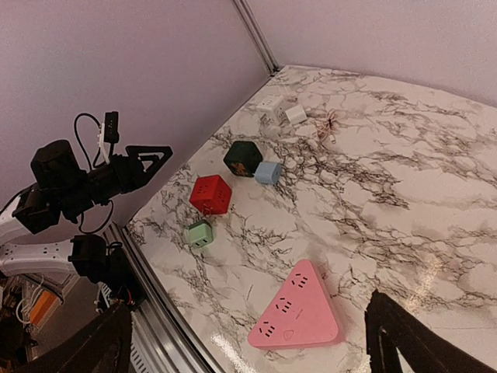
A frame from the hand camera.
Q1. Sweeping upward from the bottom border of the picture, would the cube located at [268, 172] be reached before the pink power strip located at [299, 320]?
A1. no

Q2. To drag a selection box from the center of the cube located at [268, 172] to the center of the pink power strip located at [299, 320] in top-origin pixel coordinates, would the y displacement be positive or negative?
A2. positive

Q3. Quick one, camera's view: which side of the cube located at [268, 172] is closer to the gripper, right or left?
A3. left

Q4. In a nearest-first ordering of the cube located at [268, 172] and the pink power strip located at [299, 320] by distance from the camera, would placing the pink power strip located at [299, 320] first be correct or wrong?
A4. correct

